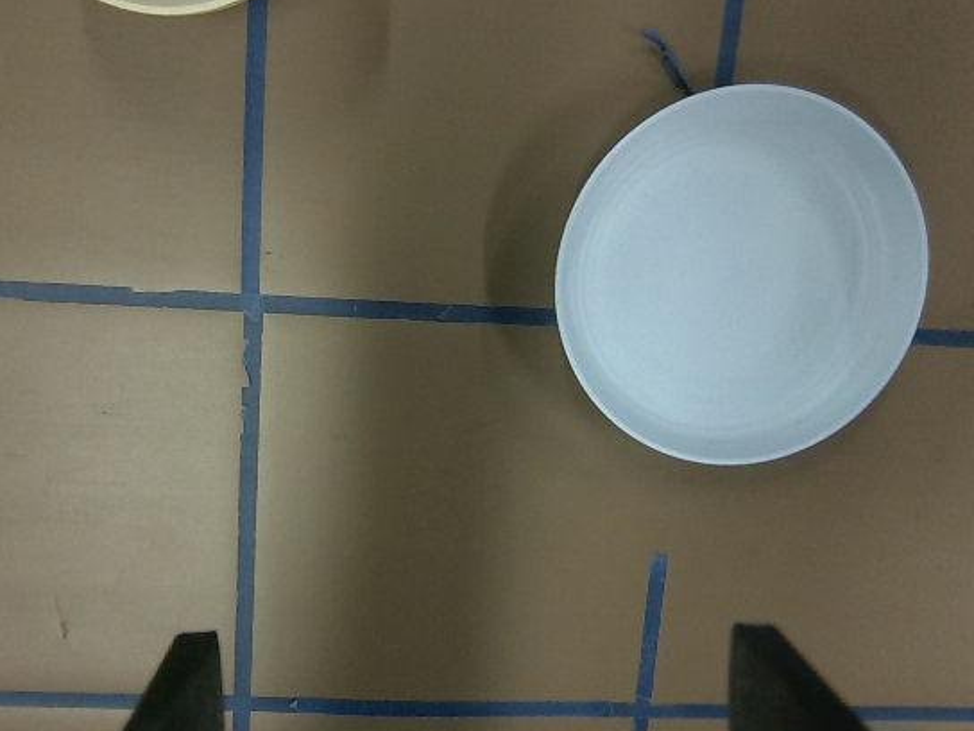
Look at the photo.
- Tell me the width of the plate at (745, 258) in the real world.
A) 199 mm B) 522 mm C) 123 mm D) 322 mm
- A)
